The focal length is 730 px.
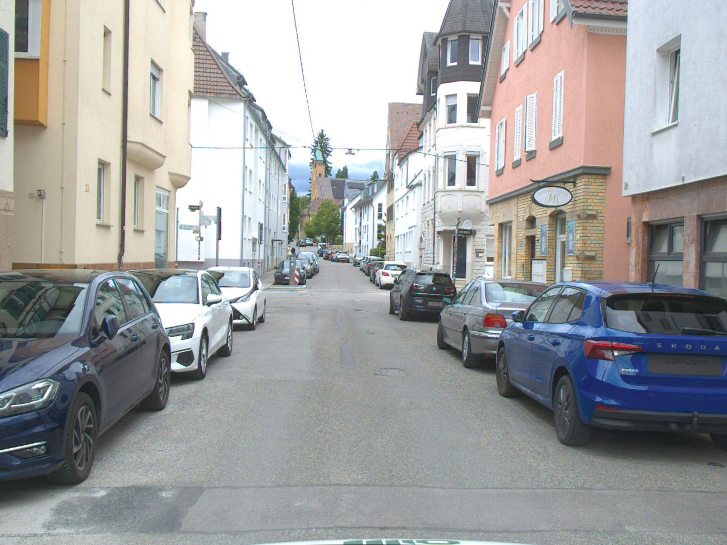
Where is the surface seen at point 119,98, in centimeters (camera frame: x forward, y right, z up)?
(1821, -605, 412)

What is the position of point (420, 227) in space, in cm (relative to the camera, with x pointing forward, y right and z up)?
(5576, 436, 323)

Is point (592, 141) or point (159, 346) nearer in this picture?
point (159, 346)

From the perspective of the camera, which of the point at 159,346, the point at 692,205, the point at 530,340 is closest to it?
the point at 159,346

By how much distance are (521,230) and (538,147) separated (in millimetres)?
2993

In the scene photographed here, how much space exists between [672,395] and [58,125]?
44.9ft

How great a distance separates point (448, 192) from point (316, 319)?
68.3 ft

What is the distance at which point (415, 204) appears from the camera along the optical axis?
56.4 meters

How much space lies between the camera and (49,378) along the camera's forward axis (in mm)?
4942

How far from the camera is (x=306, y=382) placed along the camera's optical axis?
9.85 meters

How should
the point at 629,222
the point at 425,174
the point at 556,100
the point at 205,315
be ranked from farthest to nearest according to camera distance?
the point at 425,174 > the point at 556,100 > the point at 629,222 > the point at 205,315

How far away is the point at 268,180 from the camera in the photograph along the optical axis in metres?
58.7

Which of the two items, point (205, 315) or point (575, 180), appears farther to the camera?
point (575, 180)

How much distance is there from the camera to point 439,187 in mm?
40504

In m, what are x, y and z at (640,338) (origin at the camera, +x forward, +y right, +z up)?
(6.14, 2.32, -0.52)

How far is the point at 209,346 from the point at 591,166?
11.1 metres

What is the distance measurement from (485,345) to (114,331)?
6768 mm

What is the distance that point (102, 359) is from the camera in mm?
5571

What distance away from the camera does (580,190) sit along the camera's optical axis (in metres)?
17.9

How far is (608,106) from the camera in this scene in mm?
17553

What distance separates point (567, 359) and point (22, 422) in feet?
15.2

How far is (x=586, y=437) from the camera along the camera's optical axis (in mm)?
6450

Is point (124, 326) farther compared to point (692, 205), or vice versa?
point (692, 205)
